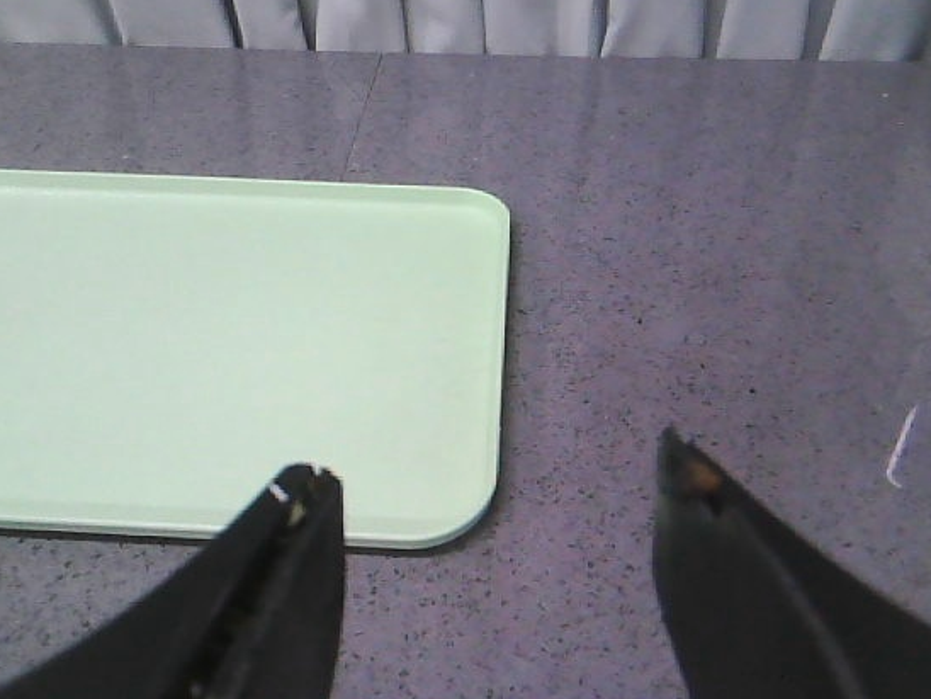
Prompt: Give the distance from the end effector fingertips to the tray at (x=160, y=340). A rough figure will do.
Response: approx. 357 mm

